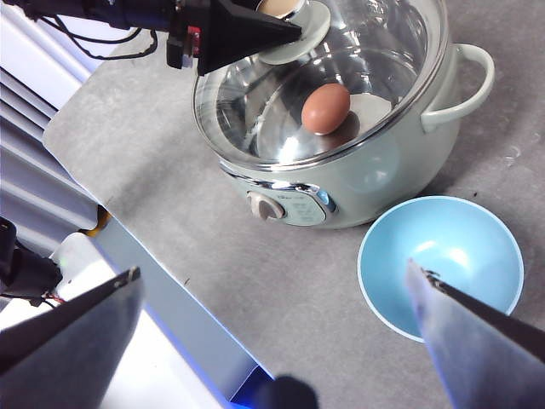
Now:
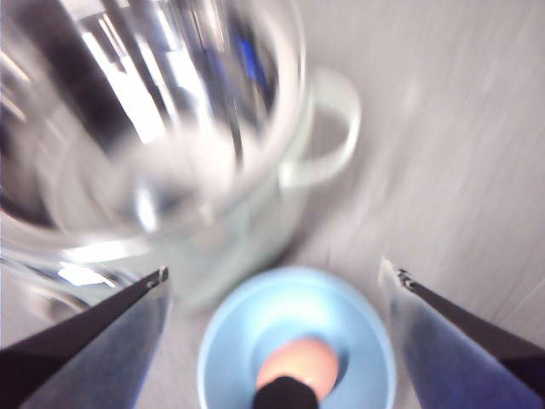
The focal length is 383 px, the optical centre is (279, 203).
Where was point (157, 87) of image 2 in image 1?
[329, 58]
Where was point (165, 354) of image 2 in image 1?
[333, 259]
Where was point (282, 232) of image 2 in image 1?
[427, 165]
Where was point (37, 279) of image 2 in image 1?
[256, 187]
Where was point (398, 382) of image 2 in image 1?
[534, 298]
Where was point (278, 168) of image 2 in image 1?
[421, 105]
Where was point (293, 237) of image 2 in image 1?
[442, 177]
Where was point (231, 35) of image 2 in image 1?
[389, 7]
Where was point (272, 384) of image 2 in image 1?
hidden
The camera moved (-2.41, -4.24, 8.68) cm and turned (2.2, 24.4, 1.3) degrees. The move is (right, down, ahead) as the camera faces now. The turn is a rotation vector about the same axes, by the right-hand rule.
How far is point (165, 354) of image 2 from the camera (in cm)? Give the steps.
Match in image 1: (333, 259)
Lens distortion: small
With the camera's turn undone = (333, 259) rotated by (-2.2, -24.4, -1.3) degrees = (168, 277)
Disparity in y = 277 − 354 = -77 px
Pixels from centre = 277 − 203 = 74 px
Depth = (focal length × move down − pixels from centre × move ahead) / disparity = (383 × (-4.24) − 74 × 8.68) / (-77) = (-1623.92 − 642.32) / (-77) = -2266.24 / (-77) = 29.4 cm
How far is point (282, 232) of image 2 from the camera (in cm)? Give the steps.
Match in image 1: (427, 165)
Lens distortion: small
With the camera's turn undone = (427, 165) rotated by (-2.2, -24.4, -1.3) degrees = (256, 181)
Disparity in y = 181 − 232 = -51 px
Pixels from centre = 181 − 203 = -22 px
Depth = (focal length × move down − pixels from centre × move ahead) / disparity = (383 × (-4.24) − (-22) × 8.68) / (-51) = (-1623.92 − (-190.96)) / (-51) = -1432.96 / (-51) = 28.1 cm
